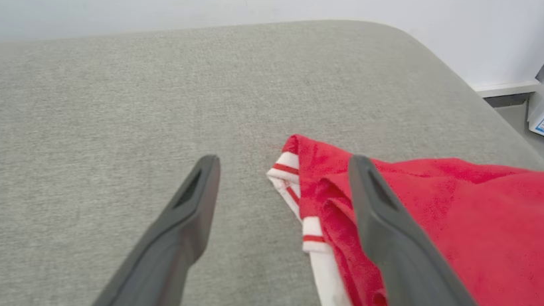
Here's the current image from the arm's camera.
(1) What is the depth value of the spot at pixel (x=481, y=43)? Round it.
Solution: 65cm
(2) I want the one farther from the camera, the spot at pixel (x=370, y=222) or the spot at pixel (x=412, y=205).
Solution: the spot at pixel (x=412, y=205)
(3) I need to know which of the spot at pixel (x=0, y=85) and the spot at pixel (x=420, y=68) is farther from the camera.
Solution: the spot at pixel (x=420, y=68)
